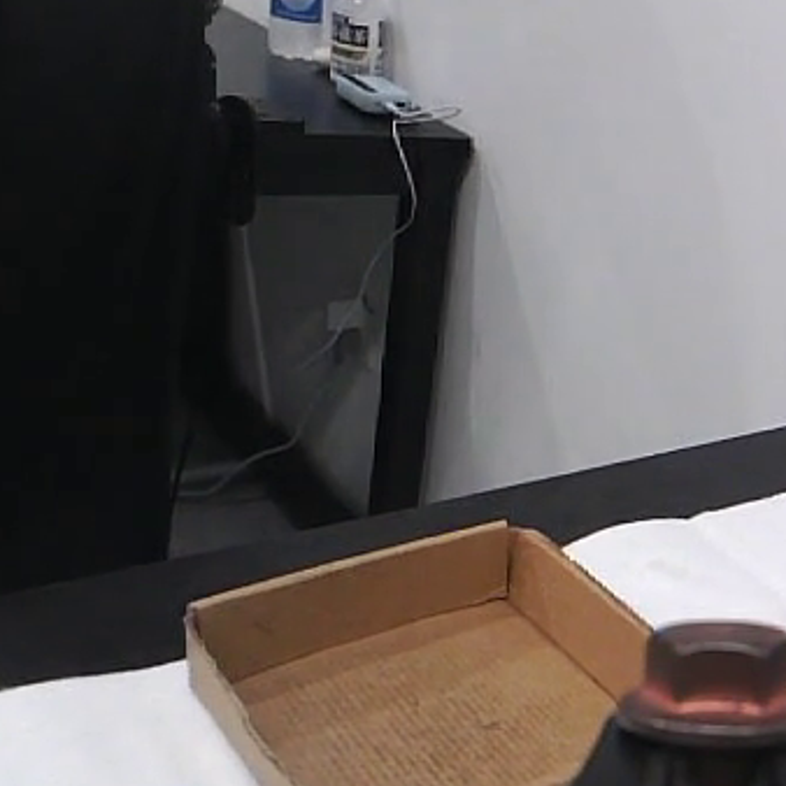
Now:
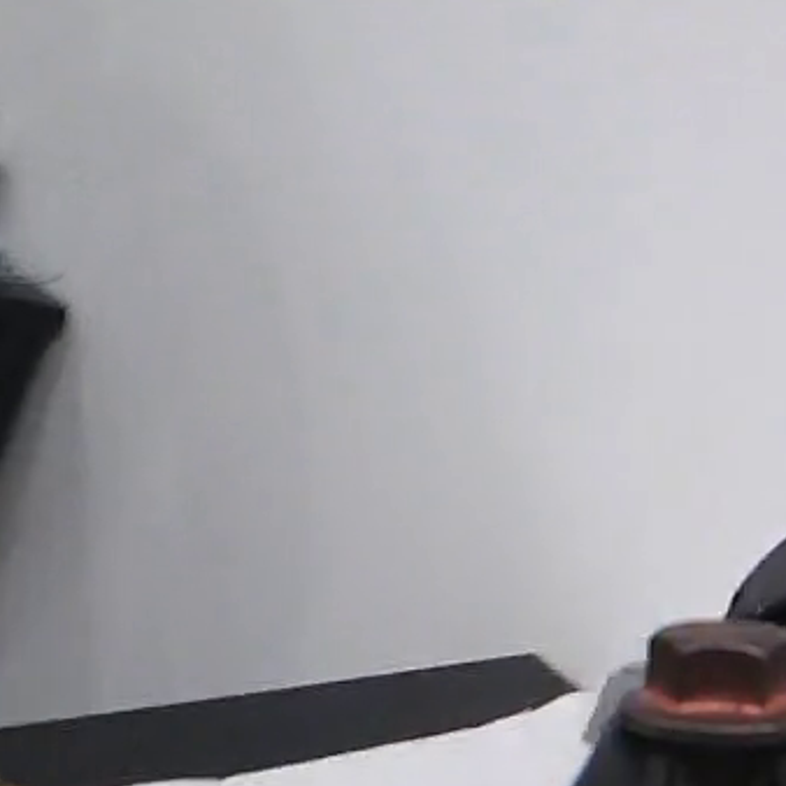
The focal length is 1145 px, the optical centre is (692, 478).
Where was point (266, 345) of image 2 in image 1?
[649, 126]
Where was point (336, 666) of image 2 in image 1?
[766, 426]
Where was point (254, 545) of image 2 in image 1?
[673, 324]
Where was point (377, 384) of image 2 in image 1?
[760, 139]
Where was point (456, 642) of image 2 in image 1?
out of view
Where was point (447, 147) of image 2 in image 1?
out of view
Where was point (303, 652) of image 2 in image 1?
[734, 418]
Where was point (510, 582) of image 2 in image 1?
out of view
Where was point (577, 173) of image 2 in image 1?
out of view
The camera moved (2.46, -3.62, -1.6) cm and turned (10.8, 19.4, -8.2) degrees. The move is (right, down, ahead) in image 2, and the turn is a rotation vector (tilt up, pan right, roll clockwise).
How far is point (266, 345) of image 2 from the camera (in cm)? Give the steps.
Same point in image 1: (649, 126)
Lens distortion: small
With the camera's turn undone = (649, 126) rotated by (-10.8, -19.4, 8.2) degrees = (289, 307)
Disparity in y = 307 - 345 = -38 px
Pixels from centre = 307 - 478 = -171 px
Depth = (focal length * move down - pixels from centre * move ahead) / disparity = (1145 * (-3.62) - (-171) * (-1.6)) / (-38) = (-4144.9 - 273.6) / (-38) = -4418.5 / (-38) = 116.3 cm
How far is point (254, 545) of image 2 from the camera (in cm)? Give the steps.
Same point in image 1: (673, 324)
Lens distortion: small
With the camera's turn undone = (673, 324) rotated by (-10.8, -19.4, 8.2) degrees = (278, 509)
Disparity in y = 509 - 545 = -36 px
Pixels from centre = 509 - 478 = 31 px
Depth = (focal length * move down - pixels from centre * move ahead) / disparity = (1145 * (-3.62) - 31 * (-1.6)) / (-36) = (-4144.9 - (-49.6)) / (-36) = -4095.3 / (-36) = 113.8 cm
